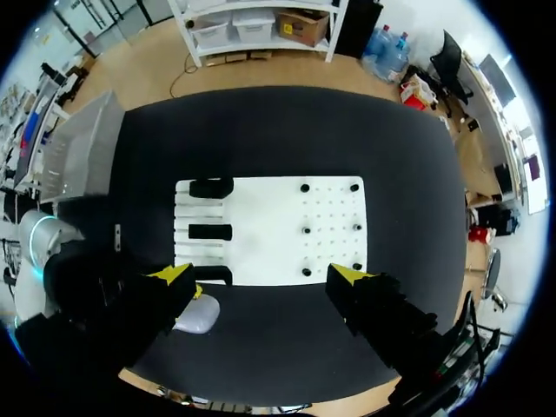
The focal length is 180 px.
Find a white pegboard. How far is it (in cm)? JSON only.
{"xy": [269, 212], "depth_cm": 25.9}
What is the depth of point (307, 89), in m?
0.297
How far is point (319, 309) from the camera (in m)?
0.241
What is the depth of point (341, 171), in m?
0.271
